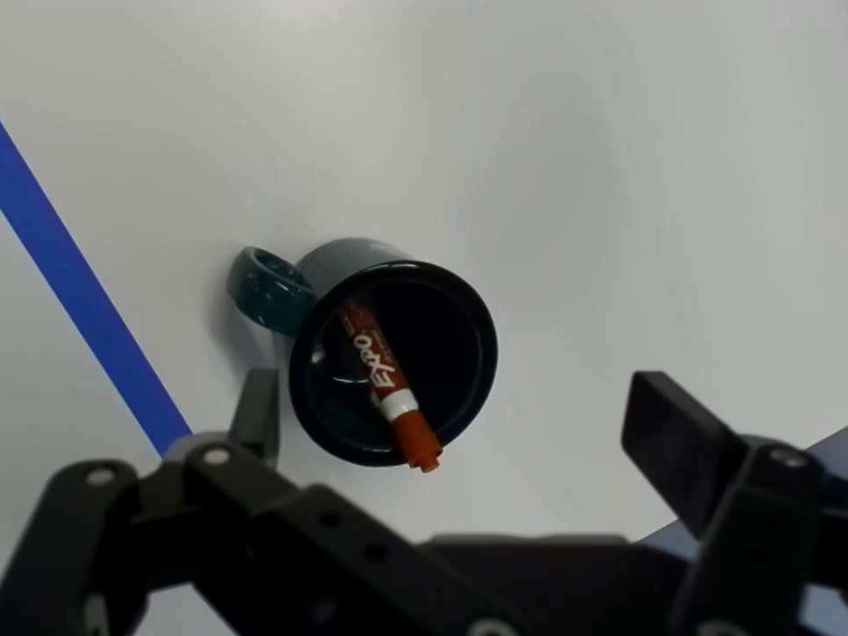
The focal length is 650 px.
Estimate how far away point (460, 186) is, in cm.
38.4
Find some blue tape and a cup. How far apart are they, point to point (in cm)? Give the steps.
Blue tape: pixel (105, 323), depth ≈ 37.0 cm
Cup: pixel (431, 312), depth ≈ 33.4 cm
Gap in the image plane ≈ 18.0 cm
Depth gap = 37.0 - 33.4 = 3.6 cm
Straight-line distance = √(gap in the image plane² + depth gap²) = √(18.0² + 3.6²) = 18.4 cm
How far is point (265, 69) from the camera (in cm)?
34.6
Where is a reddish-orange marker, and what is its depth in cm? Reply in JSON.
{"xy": [419, 444], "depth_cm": 30.4}
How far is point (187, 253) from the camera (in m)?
0.366
